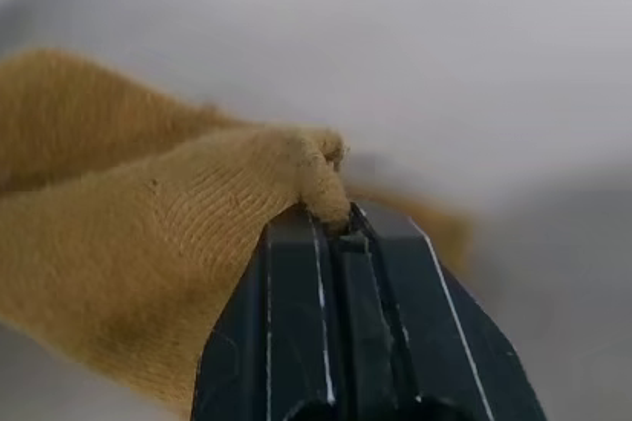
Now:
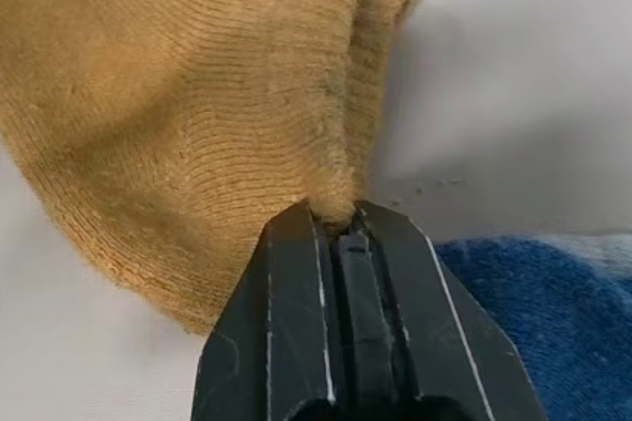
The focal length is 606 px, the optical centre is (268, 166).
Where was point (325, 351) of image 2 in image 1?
on the gripper
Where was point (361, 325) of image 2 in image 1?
on the gripper
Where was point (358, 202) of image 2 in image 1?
on the gripper
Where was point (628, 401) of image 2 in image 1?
out of view
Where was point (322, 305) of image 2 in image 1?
on the gripper
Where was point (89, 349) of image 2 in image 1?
out of view
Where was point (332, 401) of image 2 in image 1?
on the gripper
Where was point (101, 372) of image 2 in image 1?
out of view
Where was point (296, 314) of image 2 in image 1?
on the gripper
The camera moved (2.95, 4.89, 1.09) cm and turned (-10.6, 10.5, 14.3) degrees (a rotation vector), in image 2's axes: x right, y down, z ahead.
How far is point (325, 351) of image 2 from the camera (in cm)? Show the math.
Same point in image 1: it moves with the camera, so can't triangulate
Estimated depth ~ 6.0 cm
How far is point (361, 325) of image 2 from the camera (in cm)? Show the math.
Same point in image 1: it moves with the camera, so can't triangulate
Estimated depth ~ 6.5 cm
